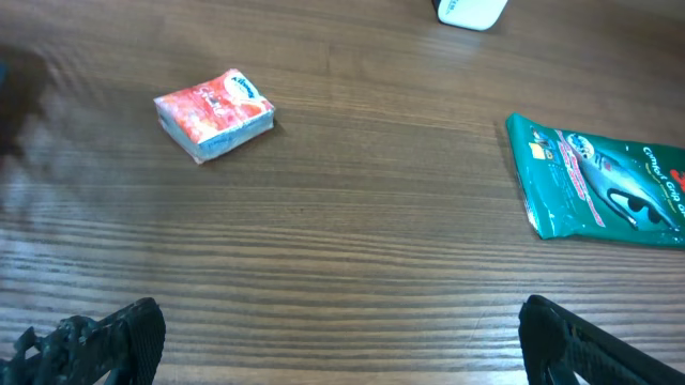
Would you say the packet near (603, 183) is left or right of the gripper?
right
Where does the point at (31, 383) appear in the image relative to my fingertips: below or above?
below
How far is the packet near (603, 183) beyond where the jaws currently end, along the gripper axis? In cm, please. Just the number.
24.9
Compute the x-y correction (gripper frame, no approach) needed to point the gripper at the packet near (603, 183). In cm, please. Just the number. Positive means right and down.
[26.5, 7.3]
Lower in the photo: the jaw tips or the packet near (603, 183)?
the jaw tips
